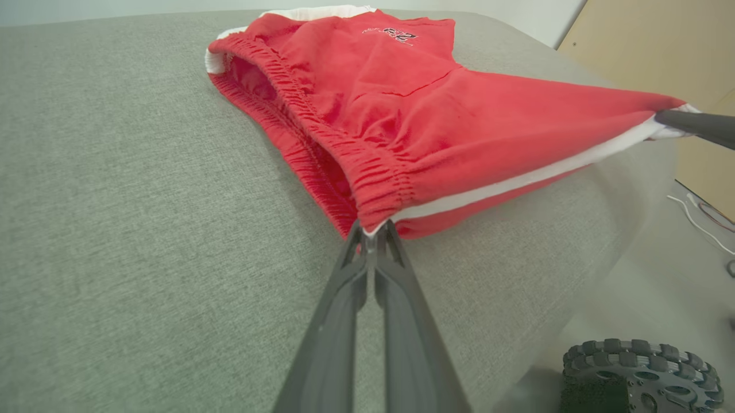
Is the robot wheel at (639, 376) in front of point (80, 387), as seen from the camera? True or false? false
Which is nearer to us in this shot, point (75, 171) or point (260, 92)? Point (75, 171) is the nearer one.
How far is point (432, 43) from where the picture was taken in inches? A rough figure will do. The camera is 12 inches from point (432, 43).
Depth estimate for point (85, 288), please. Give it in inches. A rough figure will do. Around 5 inches.
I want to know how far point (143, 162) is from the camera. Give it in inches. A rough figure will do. 6 inches or so.
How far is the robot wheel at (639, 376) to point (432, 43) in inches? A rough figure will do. I get 20 inches.
